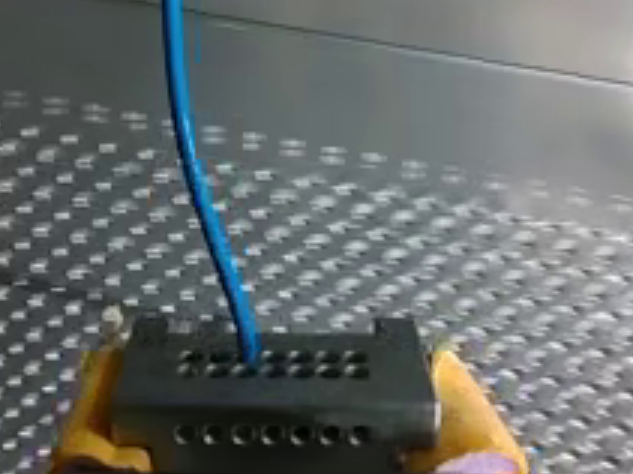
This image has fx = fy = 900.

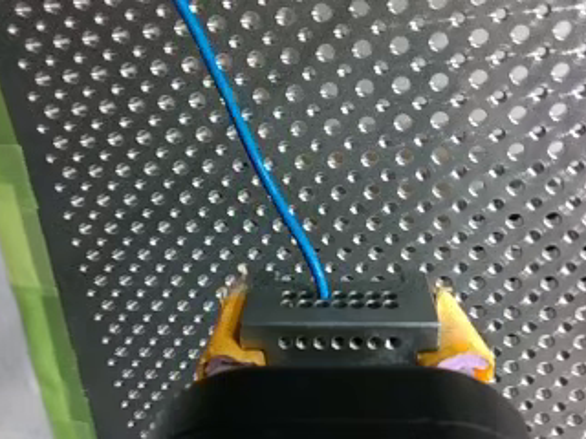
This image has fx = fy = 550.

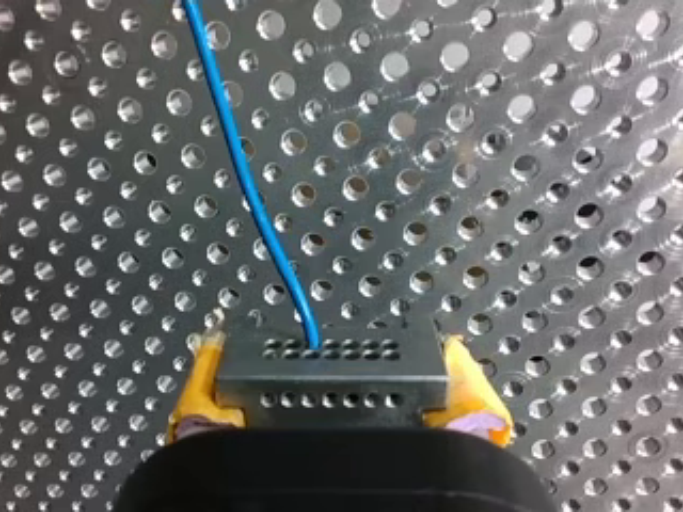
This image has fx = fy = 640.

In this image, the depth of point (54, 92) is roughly 25 centimetres.
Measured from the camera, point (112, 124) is 24 centimetres away.
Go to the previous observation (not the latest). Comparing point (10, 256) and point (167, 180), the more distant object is point (10, 256).
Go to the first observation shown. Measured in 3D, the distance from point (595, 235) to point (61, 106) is 27 centimetres.
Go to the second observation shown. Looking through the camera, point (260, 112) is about 32 centimetres away.
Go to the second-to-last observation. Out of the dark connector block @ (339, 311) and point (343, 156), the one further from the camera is point (343, 156).
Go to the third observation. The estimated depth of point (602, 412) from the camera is 26 centimetres.
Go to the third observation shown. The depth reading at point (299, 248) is 25 centimetres.
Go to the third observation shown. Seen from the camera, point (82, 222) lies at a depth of 26 centimetres.
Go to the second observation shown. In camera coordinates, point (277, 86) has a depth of 32 centimetres.
